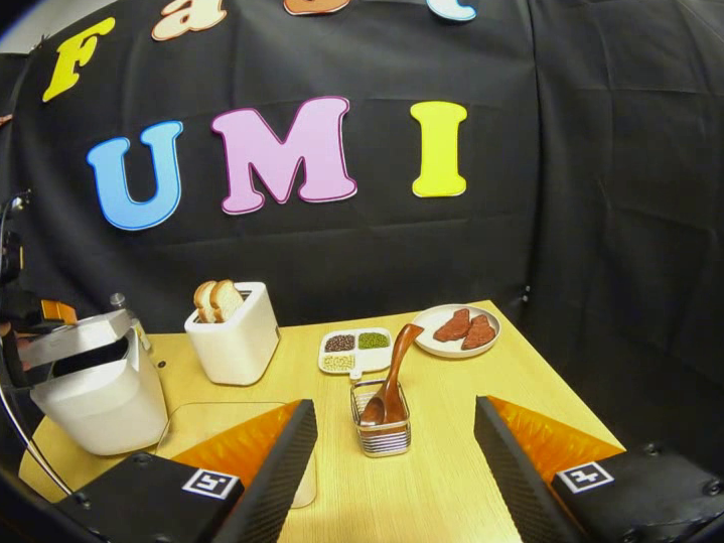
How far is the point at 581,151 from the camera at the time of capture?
26.74 inches

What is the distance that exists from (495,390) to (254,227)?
2.346 ft

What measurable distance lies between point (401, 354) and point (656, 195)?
69.2 centimetres

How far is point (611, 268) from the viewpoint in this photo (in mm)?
663

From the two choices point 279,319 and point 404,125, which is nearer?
point 404,125

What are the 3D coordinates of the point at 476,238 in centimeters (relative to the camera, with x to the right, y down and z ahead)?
(33.6, -10.9, 90.7)

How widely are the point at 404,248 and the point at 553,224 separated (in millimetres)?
467

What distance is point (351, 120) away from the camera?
0.752m

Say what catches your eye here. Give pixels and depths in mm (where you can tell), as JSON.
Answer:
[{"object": "pale board", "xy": [207, 420], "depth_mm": 497}, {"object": "wooden spoon", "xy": [392, 384], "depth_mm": 435}, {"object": "wooden table", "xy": [400, 525]}, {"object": "chopstick holder", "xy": [383, 432], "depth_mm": 386}]

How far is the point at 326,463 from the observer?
1.302ft

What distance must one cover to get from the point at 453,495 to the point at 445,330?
1.407 feet

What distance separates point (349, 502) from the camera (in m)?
0.324

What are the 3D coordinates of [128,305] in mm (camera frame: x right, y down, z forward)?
(-770, 135, 854)

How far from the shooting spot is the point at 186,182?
75.6 centimetres

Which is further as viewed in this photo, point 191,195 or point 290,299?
point 290,299

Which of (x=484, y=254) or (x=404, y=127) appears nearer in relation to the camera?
(x=404, y=127)

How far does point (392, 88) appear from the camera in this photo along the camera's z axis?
72.8 cm

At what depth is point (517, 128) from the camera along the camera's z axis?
79.4 cm
